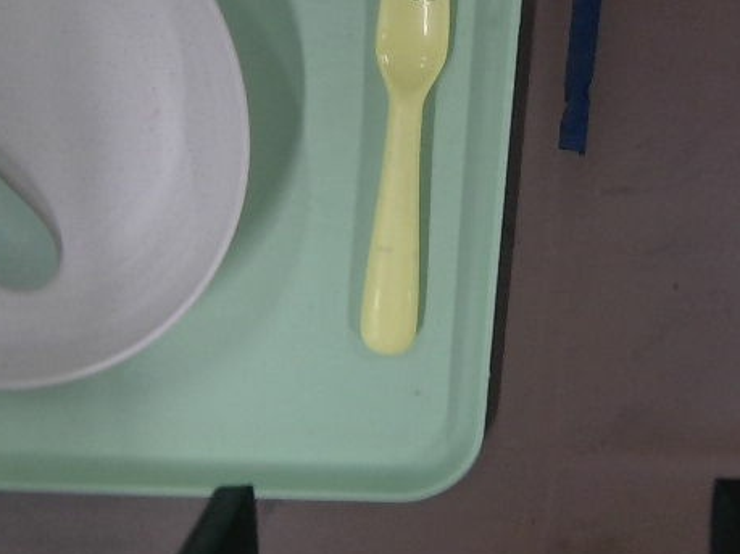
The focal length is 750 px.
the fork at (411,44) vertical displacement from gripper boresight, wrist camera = Up: 11.4 cm
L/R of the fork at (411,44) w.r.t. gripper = Left
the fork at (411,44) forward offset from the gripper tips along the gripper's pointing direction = 11.3 cm
